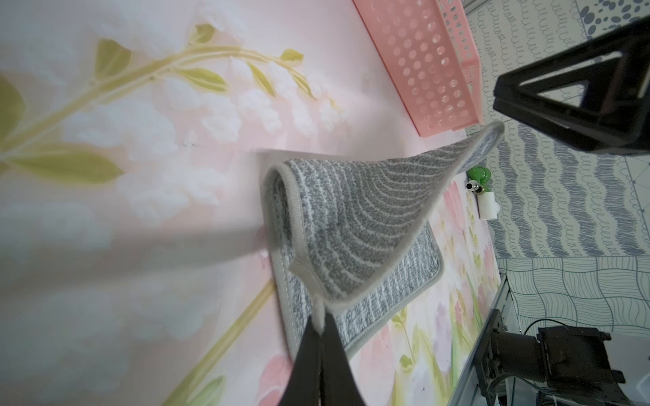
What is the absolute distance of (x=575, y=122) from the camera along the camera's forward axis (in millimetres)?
166

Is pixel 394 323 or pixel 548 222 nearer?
pixel 394 323

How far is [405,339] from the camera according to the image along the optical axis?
0.776 feet

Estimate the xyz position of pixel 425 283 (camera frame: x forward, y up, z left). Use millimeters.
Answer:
(278, -98, -127)

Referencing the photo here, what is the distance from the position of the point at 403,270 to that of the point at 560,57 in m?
0.21

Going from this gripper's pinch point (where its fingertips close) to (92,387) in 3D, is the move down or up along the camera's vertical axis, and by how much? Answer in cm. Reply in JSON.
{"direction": "down", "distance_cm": 1.7}

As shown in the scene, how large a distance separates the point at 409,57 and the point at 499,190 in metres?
0.54

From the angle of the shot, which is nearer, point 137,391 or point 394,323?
point 137,391

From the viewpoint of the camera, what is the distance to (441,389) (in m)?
0.27

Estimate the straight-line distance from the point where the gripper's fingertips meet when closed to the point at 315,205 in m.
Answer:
0.07

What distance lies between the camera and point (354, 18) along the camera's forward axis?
0.29 meters

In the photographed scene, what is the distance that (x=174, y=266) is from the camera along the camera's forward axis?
112 mm

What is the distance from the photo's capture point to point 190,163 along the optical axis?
0.411ft

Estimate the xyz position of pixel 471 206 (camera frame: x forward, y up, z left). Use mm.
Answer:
(523, -19, -344)

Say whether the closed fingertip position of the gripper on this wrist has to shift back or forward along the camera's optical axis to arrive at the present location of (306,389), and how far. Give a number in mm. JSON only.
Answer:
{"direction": "back", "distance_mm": 35}

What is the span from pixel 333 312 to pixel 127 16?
6.72 inches

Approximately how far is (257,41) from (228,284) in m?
0.17

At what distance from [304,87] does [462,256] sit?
0.40 metres

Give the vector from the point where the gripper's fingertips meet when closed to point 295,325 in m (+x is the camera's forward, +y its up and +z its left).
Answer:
(0.050, -0.025, 0.017)

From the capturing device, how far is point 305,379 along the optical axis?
0.06m

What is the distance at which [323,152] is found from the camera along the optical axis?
20.3 centimetres

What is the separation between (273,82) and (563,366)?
1.750 feet

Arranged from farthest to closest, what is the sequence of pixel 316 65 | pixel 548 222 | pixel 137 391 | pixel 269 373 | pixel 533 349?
pixel 548 222
pixel 533 349
pixel 316 65
pixel 269 373
pixel 137 391

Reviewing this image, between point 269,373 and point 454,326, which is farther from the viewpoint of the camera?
point 454,326

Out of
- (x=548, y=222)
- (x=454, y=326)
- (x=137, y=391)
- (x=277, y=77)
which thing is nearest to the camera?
(x=137, y=391)

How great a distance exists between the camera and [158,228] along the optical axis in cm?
11.0

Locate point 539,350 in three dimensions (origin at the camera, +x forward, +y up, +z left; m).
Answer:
(0.367, -0.231, -0.351)
